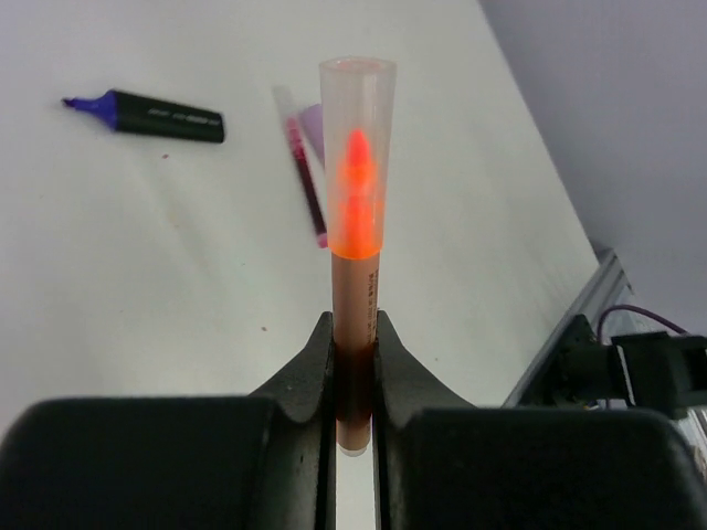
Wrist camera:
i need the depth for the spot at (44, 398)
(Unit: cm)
about 22.5 centimeters
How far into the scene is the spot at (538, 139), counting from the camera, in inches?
about 26.3 inches
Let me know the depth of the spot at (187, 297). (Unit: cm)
about 28.2 centimeters
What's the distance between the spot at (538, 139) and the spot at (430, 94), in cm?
about 25.0 centimeters
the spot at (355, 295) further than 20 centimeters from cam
no
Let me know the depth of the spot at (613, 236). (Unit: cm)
about 73.1 centimeters
